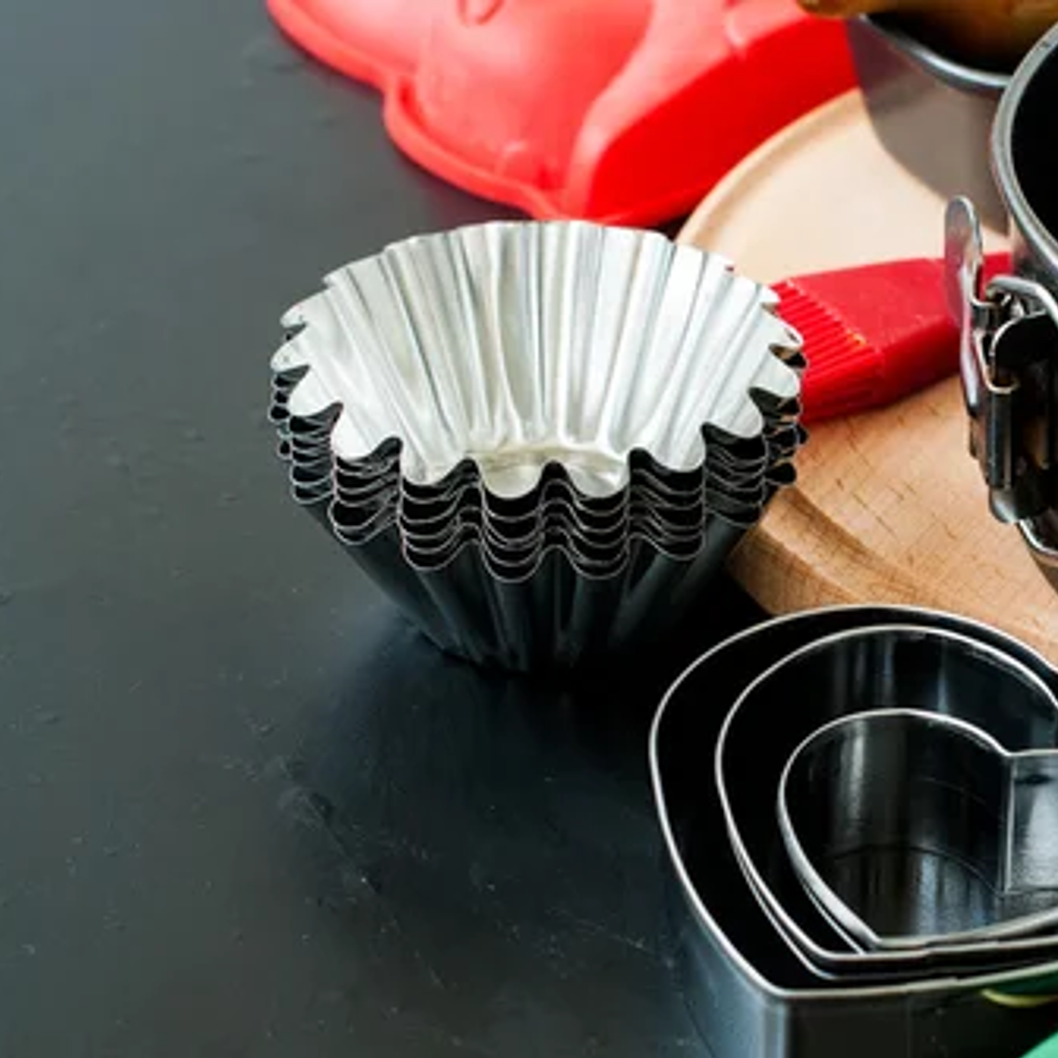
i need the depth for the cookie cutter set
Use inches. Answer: 20
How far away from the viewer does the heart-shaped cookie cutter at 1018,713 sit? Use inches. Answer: 20
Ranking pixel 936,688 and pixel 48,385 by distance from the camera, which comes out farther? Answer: pixel 48,385
